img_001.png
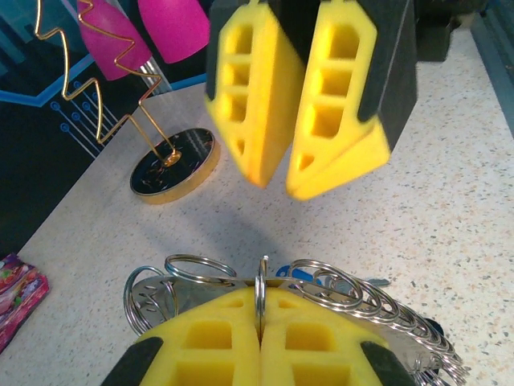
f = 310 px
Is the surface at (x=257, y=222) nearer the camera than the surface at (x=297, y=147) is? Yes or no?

No

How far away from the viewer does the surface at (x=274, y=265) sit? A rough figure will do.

31 cm

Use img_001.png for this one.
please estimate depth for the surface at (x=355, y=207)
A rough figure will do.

32 cm

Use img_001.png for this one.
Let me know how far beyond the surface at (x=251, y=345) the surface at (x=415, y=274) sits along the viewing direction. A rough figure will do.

19 cm

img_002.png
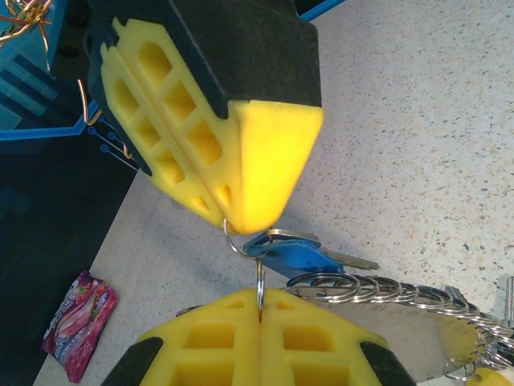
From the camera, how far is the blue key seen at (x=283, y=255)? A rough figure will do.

10 cm

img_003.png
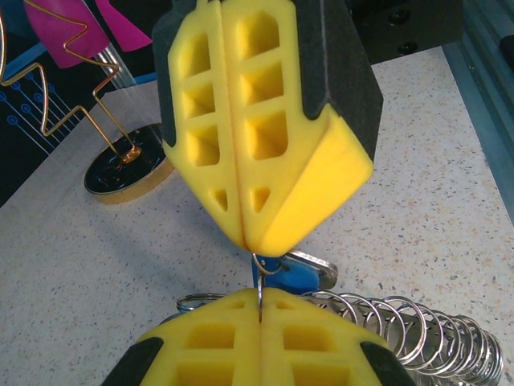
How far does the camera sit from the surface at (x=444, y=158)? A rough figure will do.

30 cm

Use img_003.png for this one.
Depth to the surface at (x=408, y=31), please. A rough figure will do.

10 cm

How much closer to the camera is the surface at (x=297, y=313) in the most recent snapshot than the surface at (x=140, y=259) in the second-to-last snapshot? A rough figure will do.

41 cm

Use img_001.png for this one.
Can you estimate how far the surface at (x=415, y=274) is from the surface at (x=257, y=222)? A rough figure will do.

17 cm

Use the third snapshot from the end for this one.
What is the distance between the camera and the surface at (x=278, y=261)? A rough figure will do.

31 cm

